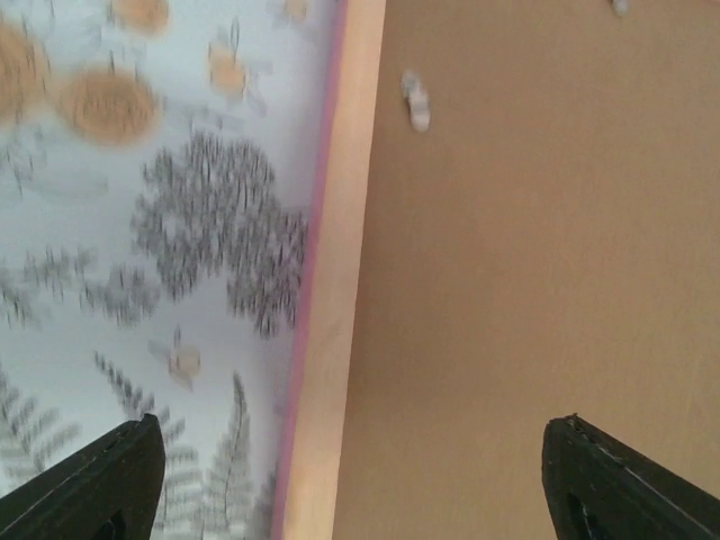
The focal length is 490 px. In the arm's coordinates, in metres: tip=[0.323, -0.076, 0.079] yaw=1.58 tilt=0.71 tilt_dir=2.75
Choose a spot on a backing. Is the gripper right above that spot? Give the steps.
Backing: pixel (585, 225)
Going straight down, the gripper lands at: (284, 414)
Error right in the picture ≈ 0.133 m
Error up in the picture ≈ 0.075 m
Picture right, in the arm's axes = (cos(yaw), sin(yaw)) = (cos(1.58), sin(1.58)) = (-0.009, 1.000)
Picture up, in the arm's axes = (-sin(yaw), cos(yaw)) = (-1.000, -0.009)
Move = error right × picture right + error up × picture up = 0.133 × (-0.009, 1.000) + 0.075 × (-1.000, -0.009) = (-0.076, 0.132) m
New position = tip + move = (0.323, -0.076) + (-0.076, 0.132) = (0.247, 0.056) m
Distance to move = √((-0.076)² + 0.132²) = 0.152 m
Lined up (within 0.02 m)? 0.152 ≥ 0.02, so no
